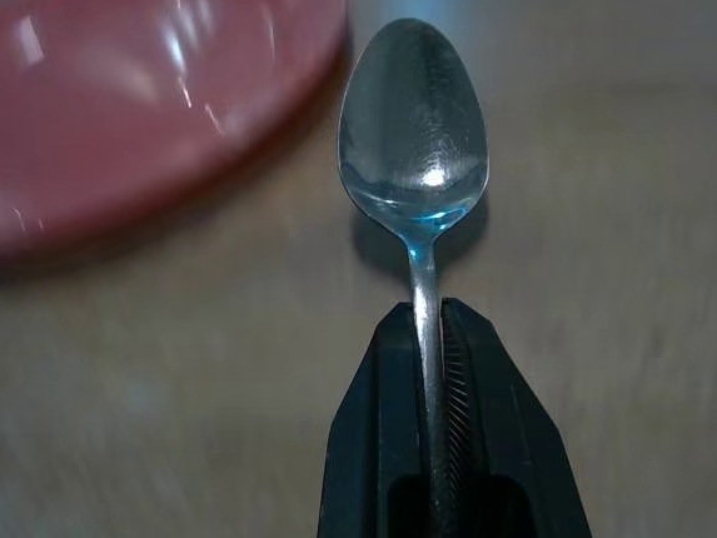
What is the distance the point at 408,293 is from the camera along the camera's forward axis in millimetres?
121

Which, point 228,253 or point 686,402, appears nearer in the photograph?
point 686,402

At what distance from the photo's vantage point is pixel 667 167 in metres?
0.125

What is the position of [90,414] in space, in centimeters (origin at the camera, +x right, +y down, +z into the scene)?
(-5.7, 3.1, 11.0)

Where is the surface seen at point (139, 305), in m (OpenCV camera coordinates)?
(-0.053, 0.009, 0.125)

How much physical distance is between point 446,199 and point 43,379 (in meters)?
0.100

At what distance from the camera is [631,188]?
12.4cm

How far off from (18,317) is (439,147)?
0.111 meters

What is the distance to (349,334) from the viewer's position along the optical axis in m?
0.115

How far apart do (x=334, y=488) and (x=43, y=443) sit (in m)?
0.077

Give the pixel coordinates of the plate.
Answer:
(119, 83)

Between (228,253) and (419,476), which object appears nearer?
(419,476)

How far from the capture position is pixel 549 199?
12.7cm

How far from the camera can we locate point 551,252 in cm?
11.9

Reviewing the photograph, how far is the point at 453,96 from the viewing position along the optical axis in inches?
4.83

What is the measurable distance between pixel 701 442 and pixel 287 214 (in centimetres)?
10.4

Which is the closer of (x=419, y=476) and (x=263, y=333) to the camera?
(x=419, y=476)

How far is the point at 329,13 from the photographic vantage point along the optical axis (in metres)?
0.171
